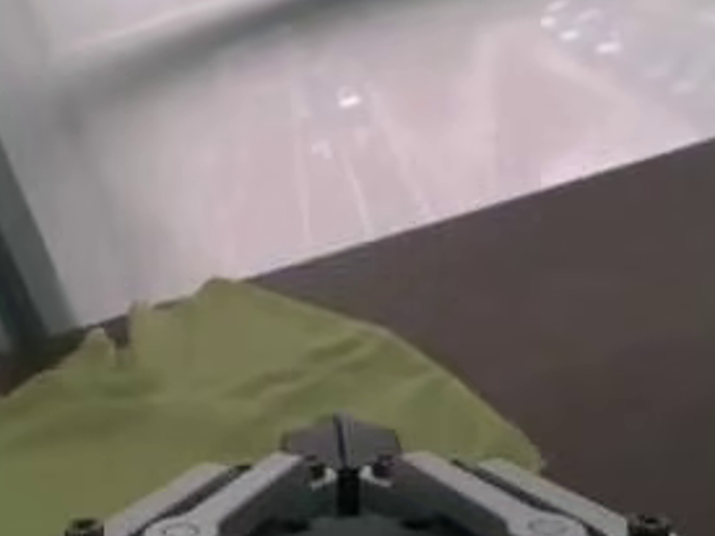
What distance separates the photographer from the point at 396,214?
0.813m

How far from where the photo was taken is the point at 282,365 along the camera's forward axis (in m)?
0.484

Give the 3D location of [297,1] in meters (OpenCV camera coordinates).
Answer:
(-0.052, -0.230, 0.729)

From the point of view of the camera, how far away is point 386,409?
41.3cm

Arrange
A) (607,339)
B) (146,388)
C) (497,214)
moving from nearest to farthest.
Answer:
(607,339) → (146,388) → (497,214)

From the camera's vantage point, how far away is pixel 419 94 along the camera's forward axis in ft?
2.527

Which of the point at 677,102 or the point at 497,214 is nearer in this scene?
the point at 497,214

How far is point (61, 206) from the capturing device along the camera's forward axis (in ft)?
2.561

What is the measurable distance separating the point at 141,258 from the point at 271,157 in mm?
160

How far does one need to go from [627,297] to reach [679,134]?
0.405 m

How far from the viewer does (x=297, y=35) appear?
0.740 m

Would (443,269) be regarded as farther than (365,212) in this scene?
No

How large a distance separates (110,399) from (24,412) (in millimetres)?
61

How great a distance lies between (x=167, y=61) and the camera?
0.739m

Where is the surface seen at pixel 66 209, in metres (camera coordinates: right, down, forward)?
(-0.273, -0.055, 0.782)

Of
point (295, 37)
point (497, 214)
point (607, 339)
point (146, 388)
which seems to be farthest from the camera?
point (295, 37)

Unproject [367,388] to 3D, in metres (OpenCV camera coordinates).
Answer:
(0.004, 0.061, 0.437)

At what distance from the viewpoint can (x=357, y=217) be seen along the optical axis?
811 mm

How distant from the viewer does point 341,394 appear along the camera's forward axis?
1.442 ft

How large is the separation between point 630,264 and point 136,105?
461mm

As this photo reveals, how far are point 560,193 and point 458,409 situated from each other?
242mm

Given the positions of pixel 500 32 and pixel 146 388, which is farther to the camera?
pixel 500 32

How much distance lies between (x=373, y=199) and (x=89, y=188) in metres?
0.264
